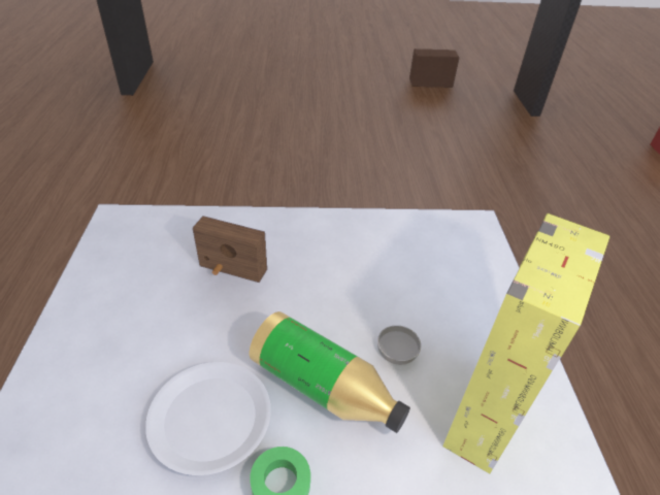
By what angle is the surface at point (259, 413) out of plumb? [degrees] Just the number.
62

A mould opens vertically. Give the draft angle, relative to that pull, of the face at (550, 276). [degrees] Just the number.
90

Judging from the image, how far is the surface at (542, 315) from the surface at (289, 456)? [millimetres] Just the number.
283

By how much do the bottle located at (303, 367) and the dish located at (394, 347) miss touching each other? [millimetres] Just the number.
43

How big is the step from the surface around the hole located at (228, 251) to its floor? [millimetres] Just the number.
11

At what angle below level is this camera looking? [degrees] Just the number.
42

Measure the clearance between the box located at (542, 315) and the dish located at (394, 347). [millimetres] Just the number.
70

